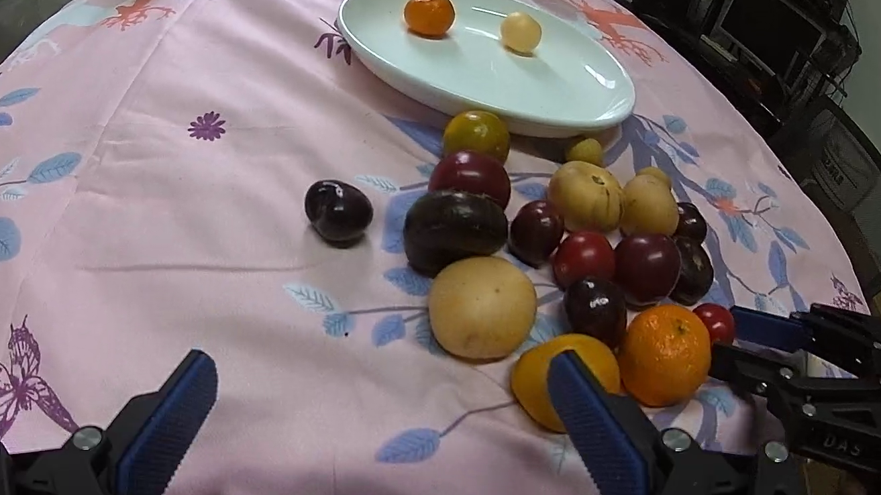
Quick check: is the pale yellow fruit near (x=482, y=301) more than 0.095 m wide? Format: JSON
Answer:
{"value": false}
In comparison to the white oval plate near (x=565, y=89), how is the pale yellow fruit near (x=482, y=301) placed relative to the camera: farther or closer? Format: JSON
Answer:
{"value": "closer"}
From what you can see on screen, is the pale yellow fruit near (x=482, y=301) up or down from the white oval plate near (x=565, y=89)? Format: JSON
Answer:
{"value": "down"}
